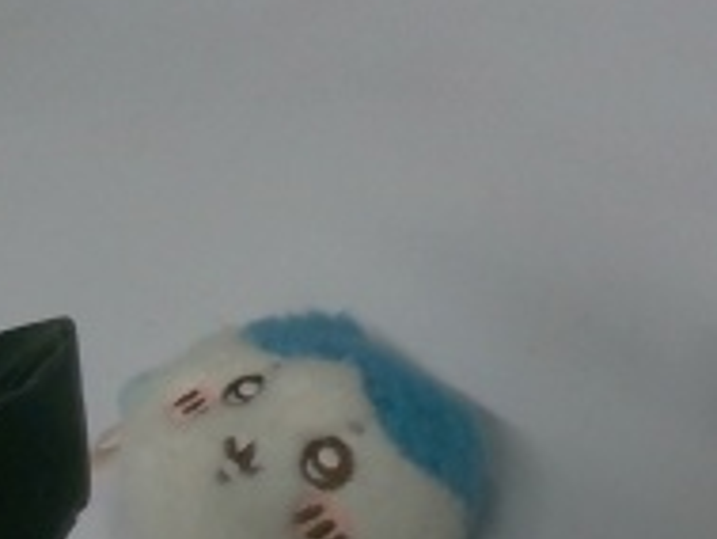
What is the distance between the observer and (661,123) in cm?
19.4

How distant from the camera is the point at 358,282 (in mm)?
189

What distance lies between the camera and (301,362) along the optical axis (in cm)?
13.9

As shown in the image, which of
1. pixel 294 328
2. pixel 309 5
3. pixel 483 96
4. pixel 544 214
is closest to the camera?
pixel 294 328

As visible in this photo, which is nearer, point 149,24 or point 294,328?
point 294,328

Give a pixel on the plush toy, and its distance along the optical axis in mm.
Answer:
(294, 491), 123 mm

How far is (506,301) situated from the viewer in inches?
6.84

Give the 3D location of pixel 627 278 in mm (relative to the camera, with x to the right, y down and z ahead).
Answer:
(56, 2, 169)

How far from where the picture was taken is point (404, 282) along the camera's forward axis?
0.18 metres

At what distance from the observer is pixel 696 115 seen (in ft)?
0.63

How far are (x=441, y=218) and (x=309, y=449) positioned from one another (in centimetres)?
8.3

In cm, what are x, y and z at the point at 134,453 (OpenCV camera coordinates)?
(-3.8, 3.1, 14.0)

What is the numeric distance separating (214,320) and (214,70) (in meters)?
0.10

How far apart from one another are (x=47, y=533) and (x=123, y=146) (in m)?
0.18

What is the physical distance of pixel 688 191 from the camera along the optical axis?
179mm

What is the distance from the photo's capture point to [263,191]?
0.714 feet

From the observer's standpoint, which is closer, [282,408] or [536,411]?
[282,408]
